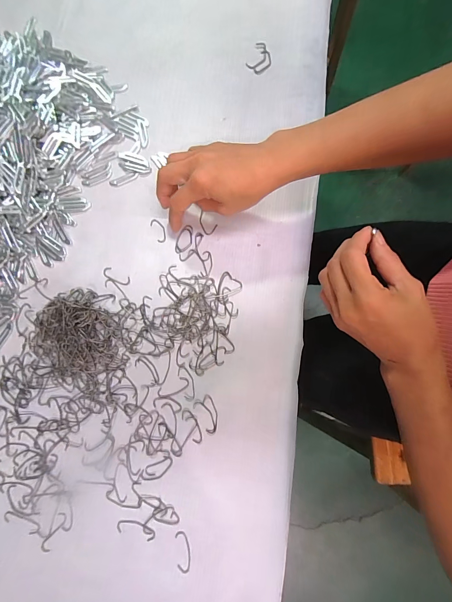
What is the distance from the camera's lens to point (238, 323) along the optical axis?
1.107ft

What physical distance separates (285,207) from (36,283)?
318 millimetres

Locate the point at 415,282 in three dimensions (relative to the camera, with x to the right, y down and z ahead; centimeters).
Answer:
(15.6, -1.5, 24.0)

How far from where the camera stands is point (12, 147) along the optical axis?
13.85 inches

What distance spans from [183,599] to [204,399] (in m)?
0.19

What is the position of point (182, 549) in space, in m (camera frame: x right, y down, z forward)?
(-0.044, 0.254, 0.297)

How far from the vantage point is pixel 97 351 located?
332 millimetres

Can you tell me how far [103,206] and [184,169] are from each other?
0.14 meters

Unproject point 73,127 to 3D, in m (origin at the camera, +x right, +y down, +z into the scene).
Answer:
(-0.198, -0.226, 0.378)

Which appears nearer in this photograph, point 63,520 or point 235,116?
point 63,520

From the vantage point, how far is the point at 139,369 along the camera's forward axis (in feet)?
1.09

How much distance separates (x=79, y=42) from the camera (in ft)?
1.34

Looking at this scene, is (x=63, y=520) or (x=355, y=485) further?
(x=355, y=485)

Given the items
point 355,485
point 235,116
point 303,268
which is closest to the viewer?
point 303,268

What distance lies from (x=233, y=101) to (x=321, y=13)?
0.19 m

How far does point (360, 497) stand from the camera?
965mm

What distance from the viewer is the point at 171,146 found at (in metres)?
0.39

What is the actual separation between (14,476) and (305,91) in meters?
0.58

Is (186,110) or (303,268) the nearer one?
(303,268)

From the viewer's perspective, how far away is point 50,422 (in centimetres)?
32.3

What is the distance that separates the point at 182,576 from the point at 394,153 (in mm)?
458

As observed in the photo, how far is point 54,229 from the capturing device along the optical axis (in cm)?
36.3

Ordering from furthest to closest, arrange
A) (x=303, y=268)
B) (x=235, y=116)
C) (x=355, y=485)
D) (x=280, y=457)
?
(x=355, y=485)
(x=235, y=116)
(x=303, y=268)
(x=280, y=457)
